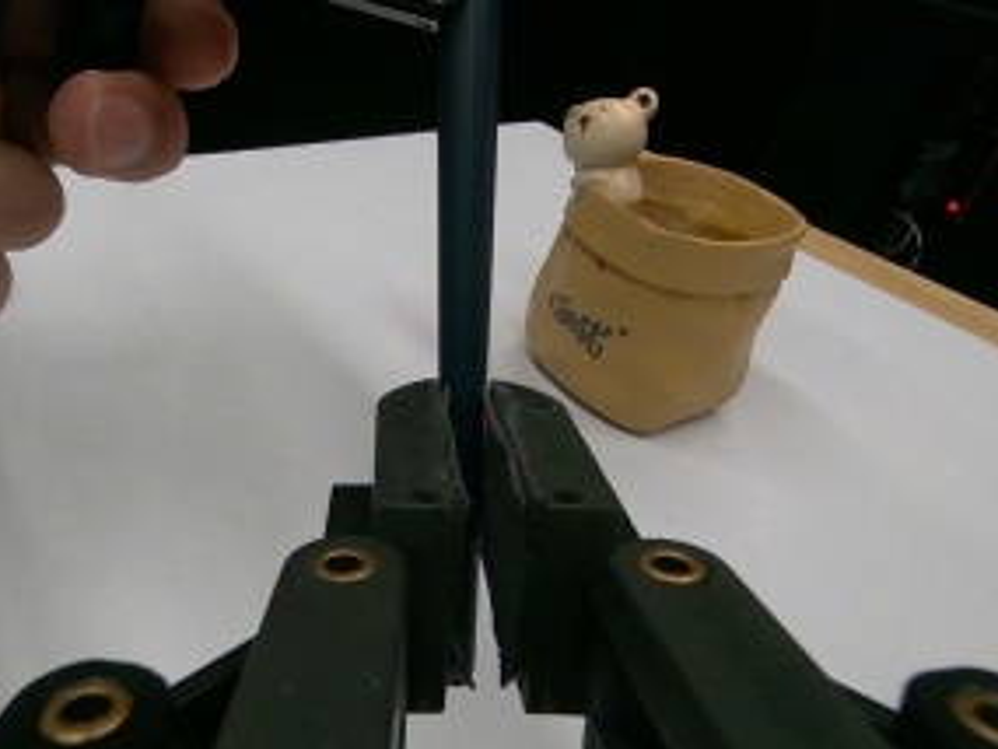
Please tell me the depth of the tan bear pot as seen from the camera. Approximately 238 mm.
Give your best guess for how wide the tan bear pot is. Approximately 74 mm.
